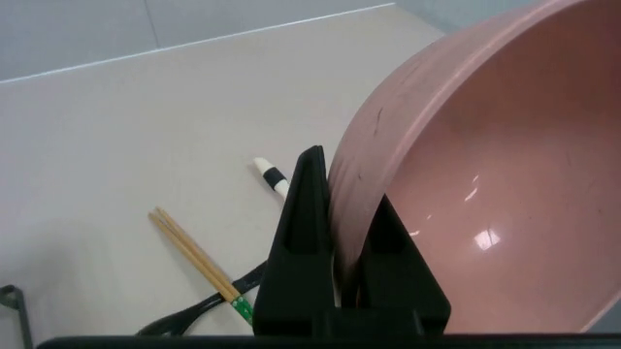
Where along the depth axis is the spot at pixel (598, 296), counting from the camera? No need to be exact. 0.14 m.
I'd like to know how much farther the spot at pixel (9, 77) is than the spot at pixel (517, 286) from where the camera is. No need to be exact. 0.38 m.
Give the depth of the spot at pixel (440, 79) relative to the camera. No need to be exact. 0.07 m.
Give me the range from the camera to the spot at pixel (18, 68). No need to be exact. 0.53 m.
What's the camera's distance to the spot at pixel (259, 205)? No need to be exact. 0.41 m.
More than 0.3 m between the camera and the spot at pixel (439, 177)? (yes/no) No.
